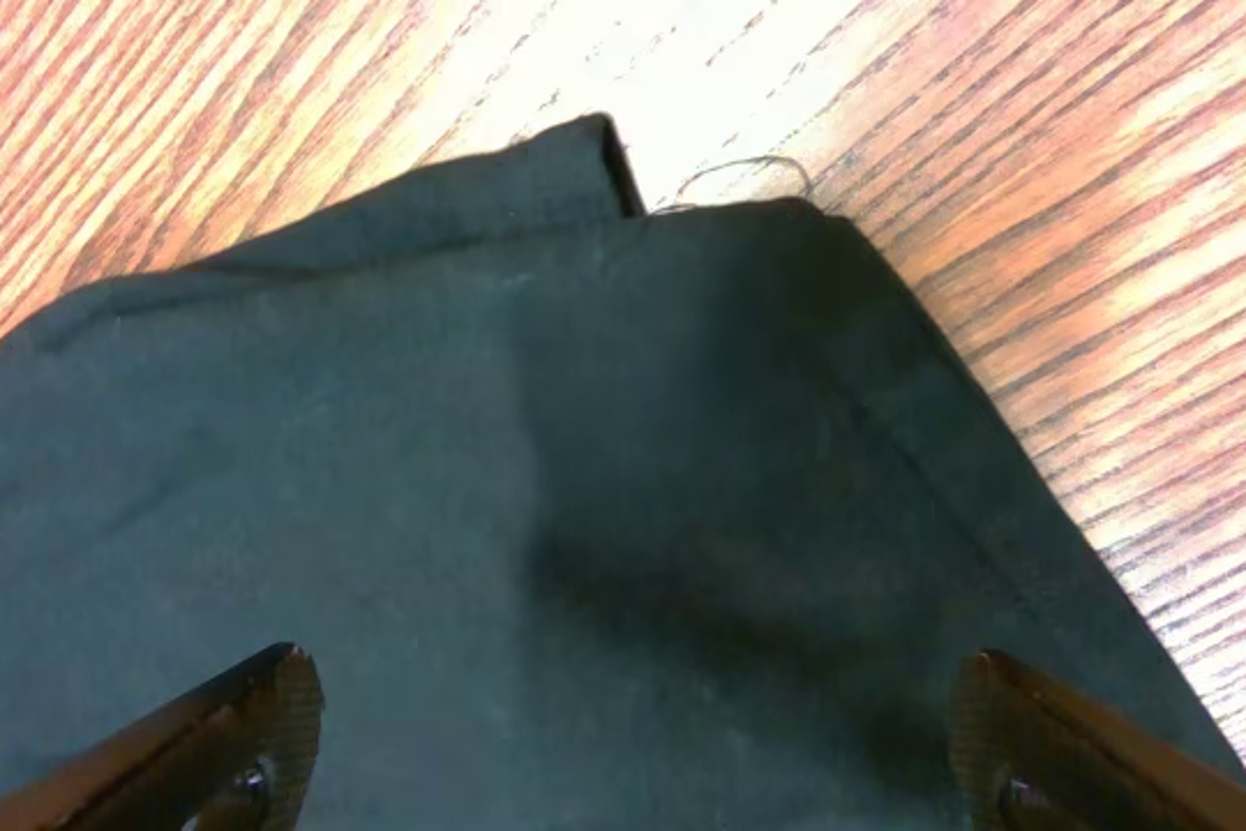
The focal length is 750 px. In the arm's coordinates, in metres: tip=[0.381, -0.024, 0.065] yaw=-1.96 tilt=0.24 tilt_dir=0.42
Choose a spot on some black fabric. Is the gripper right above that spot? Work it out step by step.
Black fabric: at (524, 442)
Where the gripper would land: (690, 492)
Gap right in the picture ≈ -0.038 m
Gap up in the picture ≈ 0.008 m
Picture right, in the arm's axes = (cos(yaw), sin(yaw)) = (cos(-1.96), sin(-1.96)) = (-0.379, -0.925)
Picture up, in the arm's axes = (-sin(yaw), cos(yaw)) = (0.925, -0.379)
Move = gap right · picture right + gap up · picture up = -0.038 · (-0.379, -0.925) + 0.008 · (0.925, -0.379) = (0.022, 0.032) m
Target = tip + move = (0.381, -0.024) + (0.022, 0.032) = (0.403, 0.008) m
Distance to move = √(0.022² + 0.032²) = 0.039 m
Lined up (within 0.02 m)? 0.039 ≥ 0.02, so no
